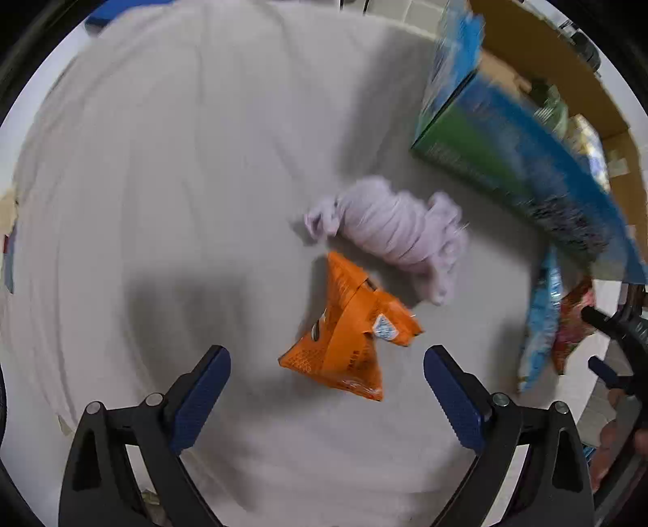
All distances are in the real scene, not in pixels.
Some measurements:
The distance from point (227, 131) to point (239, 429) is 9.9 inches.
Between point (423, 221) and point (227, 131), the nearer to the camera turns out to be point (423, 221).
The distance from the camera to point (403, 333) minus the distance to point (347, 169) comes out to -1.1 inches.
